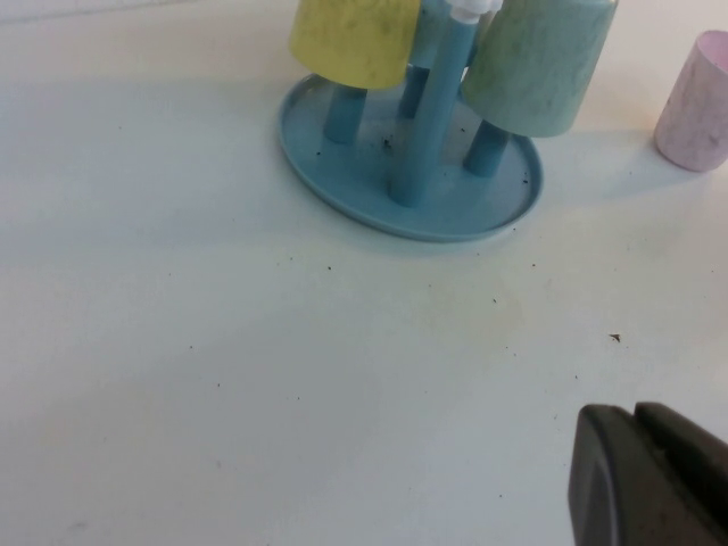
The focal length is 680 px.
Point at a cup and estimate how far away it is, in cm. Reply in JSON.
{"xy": [691, 133], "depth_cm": 53.7}
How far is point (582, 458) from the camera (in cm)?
10.9
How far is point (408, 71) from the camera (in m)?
0.442
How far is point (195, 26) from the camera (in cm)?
53.9
